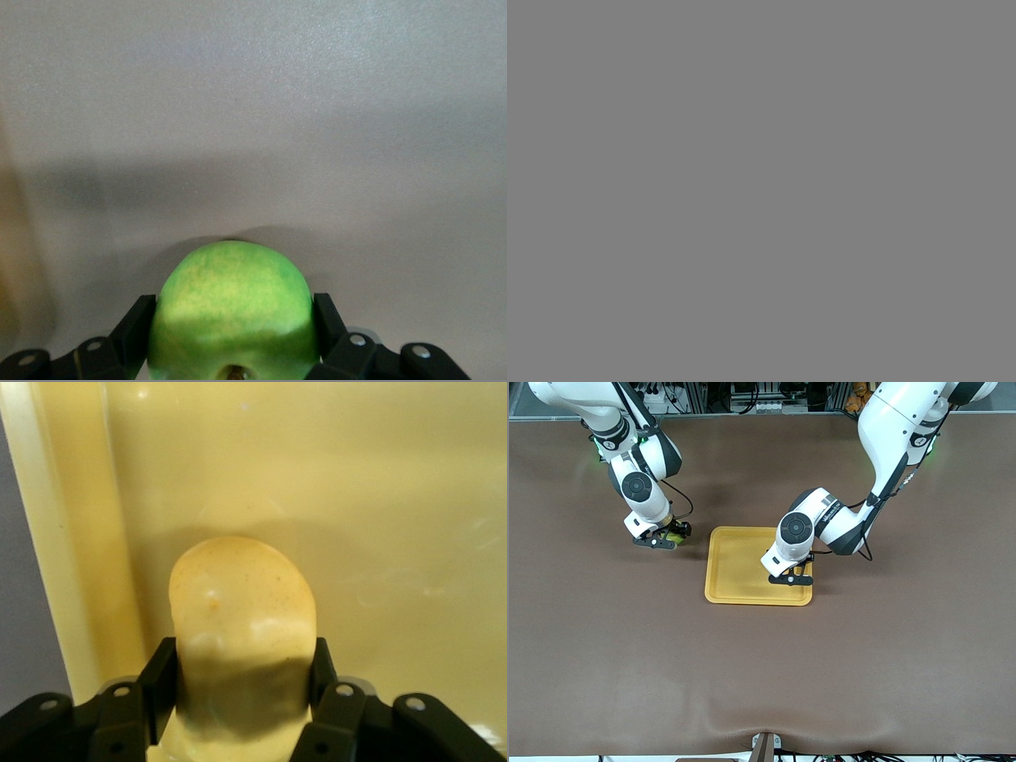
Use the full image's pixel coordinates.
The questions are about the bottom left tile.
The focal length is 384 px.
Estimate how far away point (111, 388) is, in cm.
15.3
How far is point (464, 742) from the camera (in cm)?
9.2
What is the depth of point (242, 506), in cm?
16.8
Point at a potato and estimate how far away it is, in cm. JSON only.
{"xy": [240, 624], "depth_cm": 12.1}
